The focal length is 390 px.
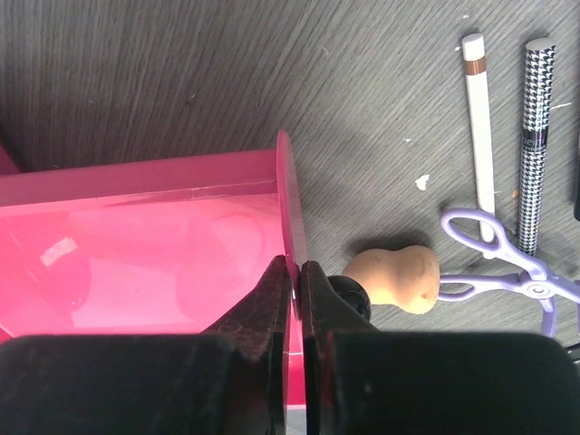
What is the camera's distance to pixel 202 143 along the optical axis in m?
0.204

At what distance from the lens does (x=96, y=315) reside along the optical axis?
249 millimetres

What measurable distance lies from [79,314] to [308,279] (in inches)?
7.62

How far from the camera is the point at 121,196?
14.7cm

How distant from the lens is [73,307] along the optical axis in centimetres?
24.4

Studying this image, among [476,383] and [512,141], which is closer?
[476,383]

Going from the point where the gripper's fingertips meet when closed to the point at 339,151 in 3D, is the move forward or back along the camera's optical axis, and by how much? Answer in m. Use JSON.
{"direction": "forward", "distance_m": 0.044}

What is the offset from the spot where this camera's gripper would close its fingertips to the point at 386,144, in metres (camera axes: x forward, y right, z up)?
(0.036, 0.044, 0.055)

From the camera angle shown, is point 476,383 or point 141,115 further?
point 141,115

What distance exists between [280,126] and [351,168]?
0.041m

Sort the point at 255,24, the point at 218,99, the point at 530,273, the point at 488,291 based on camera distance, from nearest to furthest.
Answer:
the point at 255,24
the point at 218,99
the point at 530,273
the point at 488,291

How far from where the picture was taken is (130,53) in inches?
6.90

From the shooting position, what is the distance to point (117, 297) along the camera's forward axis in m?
0.234

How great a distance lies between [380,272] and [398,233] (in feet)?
0.085

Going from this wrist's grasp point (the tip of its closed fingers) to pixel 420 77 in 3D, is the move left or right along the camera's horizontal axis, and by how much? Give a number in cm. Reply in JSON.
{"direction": "right", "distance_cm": 5.1}

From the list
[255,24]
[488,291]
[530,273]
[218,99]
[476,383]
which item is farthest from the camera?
[488,291]

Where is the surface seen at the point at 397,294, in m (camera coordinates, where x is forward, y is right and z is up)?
(0.215, 0.060, -0.043)

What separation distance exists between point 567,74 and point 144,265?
0.213m

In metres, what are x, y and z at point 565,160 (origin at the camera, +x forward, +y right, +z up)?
(0.175, 0.127, 0.026)

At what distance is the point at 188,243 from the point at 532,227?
6.83 inches

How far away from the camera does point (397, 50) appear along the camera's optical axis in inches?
6.06

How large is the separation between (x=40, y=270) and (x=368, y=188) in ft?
0.605

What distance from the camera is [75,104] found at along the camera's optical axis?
20.1 centimetres

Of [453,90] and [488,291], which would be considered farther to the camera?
[488,291]

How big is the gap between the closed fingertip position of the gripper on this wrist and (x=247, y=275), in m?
0.064

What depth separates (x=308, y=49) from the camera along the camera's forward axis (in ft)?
0.526

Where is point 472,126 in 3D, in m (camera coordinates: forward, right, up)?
(0.168, 0.080, 0.040)
